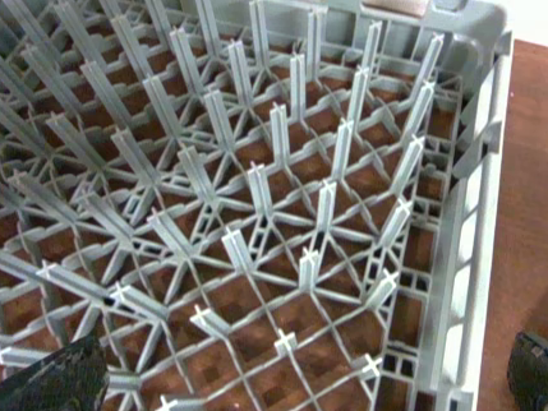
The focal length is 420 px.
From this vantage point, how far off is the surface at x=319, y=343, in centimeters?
The surface at x=319, y=343 appears at a camera distance of 32.2 centimeters.
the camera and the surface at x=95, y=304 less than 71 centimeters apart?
yes
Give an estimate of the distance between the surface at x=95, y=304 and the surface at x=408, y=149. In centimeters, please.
The Euclidean distance from the surface at x=95, y=304 to the surface at x=408, y=149 measures 27.0 centimeters.
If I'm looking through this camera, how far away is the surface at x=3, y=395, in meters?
The estimated depth of the surface at x=3, y=395 from the camera is 0.070 meters.
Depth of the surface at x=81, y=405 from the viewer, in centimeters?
From the lens, the surface at x=81, y=405 is about 8.8 centimeters away.
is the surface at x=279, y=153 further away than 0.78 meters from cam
no
